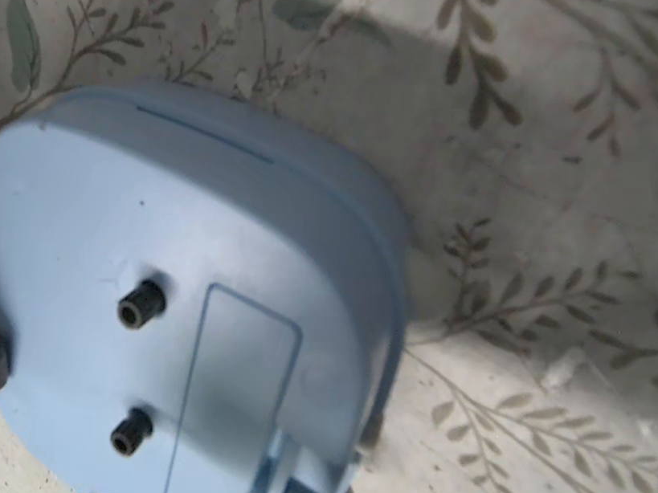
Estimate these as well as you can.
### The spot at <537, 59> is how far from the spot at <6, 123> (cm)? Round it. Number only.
14

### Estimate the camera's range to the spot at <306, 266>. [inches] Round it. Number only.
3

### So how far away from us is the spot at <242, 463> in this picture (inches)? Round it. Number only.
4

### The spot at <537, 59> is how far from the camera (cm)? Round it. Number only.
10

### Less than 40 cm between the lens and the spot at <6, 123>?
yes

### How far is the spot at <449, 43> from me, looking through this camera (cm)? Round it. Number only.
10

